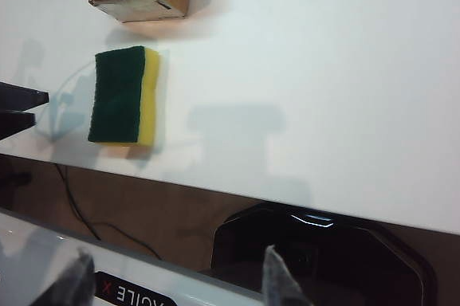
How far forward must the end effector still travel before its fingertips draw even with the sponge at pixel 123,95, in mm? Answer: 272 mm.
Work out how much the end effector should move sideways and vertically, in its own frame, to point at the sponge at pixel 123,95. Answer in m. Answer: 0.092 m left, 0.102 m down.
